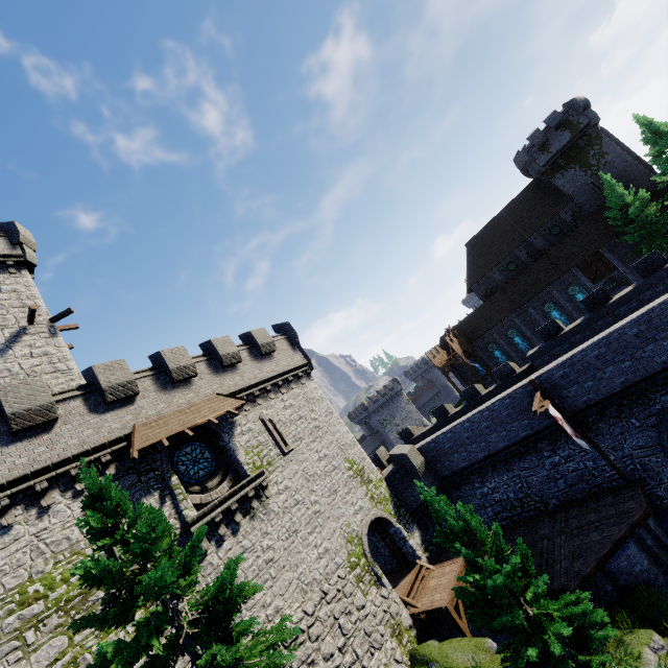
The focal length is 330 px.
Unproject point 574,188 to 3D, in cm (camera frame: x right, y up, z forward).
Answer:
(2771, 1677, 3847)

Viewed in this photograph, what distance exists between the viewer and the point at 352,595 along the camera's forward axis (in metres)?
15.7

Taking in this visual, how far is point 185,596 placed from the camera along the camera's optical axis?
31.8 ft

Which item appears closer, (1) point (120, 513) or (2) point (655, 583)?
(1) point (120, 513)

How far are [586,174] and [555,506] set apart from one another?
36.7 meters

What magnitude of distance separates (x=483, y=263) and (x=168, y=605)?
155 feet

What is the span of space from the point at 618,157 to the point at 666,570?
39.6 metres

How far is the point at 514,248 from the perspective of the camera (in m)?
42.5

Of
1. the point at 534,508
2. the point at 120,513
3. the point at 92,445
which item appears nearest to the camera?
the point at 120,513

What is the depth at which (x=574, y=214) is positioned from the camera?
38.7 metres

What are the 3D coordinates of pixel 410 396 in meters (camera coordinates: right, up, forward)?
(18.13, -14.68, 78.94)

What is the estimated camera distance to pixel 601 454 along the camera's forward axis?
18.3 metres

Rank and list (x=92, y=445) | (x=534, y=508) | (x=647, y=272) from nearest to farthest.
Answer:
(x=92, y=445), (x=647, y=272), (x=534, y=508)

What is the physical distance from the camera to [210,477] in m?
16.2

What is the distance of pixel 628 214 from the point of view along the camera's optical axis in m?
33.0

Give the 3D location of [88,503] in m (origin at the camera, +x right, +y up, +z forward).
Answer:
(-7.00, -4.83, 9.52)

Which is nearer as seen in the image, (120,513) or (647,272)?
(120,513)

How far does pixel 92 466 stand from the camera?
10062 millimetres

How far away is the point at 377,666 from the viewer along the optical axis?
13914mm

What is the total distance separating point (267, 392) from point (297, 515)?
22.8ft

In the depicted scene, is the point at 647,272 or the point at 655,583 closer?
the point at 655,583

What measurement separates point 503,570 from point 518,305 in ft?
119

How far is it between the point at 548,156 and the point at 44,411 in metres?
50.2
